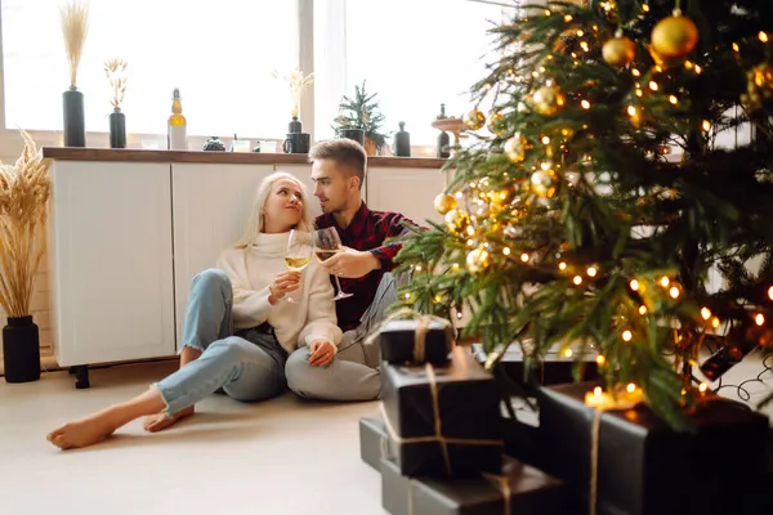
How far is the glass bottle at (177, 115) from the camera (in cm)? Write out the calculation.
Opposite edges: (177, 88), (177, 150)
Actual size ≈ 25.6 cm
Size in pixels = 150 − 88 = 62 px
Focal length ≈ 700 px
Distance from the camera = focal length × actual size ÷ size in pixels = 700 × 25.6 ÷ 62 = 289.0 cm
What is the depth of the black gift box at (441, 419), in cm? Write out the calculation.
Opposite edges: (454, 346), (454, 477)
Actual size ≈ 24.2 cm
Size in pixels = 477 − 346 = 131 px
Distance from the camera = focal length × actual size ÷ size in pixels = 700 × 24.2 ÷ 131 = 129.3 cm
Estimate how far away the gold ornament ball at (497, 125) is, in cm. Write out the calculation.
Opposite edges: (496, 113), (496, 135)
Actual size ≈ 5.0 cm
Size in pixels = 135 − 113 = 22 px
Distance from the camera = focal length × actual size ÷ size in pixels = 700 × 5.0 ÷ 22 = 159.1 cm
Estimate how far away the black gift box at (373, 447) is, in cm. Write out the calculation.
Opposite edges: (373, 417), (375, 470)
Actual size ≈ 12.6 cm
Size in pixels = √((375 − 373)² + (470 − 417)²) = 53 px
Distance from the camera = focal length × actual size ÷ size in pixels = 700 × 12.6 ÷ 53 = 166.4 cm
